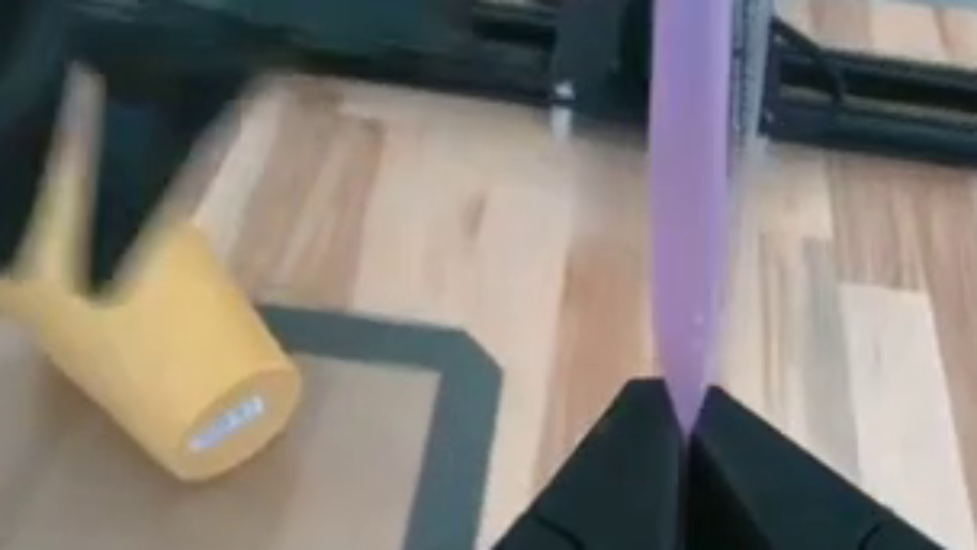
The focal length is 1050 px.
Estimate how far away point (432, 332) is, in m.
0.45
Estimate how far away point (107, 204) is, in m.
0.26
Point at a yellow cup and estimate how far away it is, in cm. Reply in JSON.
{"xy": [165, 348], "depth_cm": 36.6}
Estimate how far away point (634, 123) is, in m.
0.57
